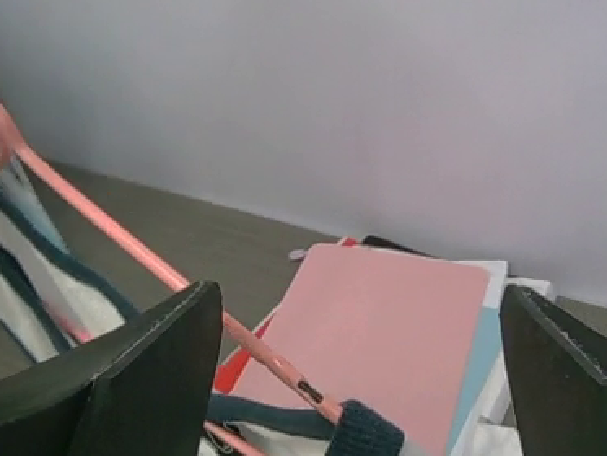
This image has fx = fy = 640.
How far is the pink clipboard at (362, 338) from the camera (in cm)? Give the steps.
Physical size ≈ 21.6 cm
Endpoints: (274, 316), (465, 365)
Size in the image = √((465 - 274)² + (365 - 316)²) = 197 px
Depth = focal length · physical size / size in the image = 640 · 21.6 / 197 = 70.2 cm
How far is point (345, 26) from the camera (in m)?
0.646
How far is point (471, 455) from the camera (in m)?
0.566
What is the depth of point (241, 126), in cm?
81.0
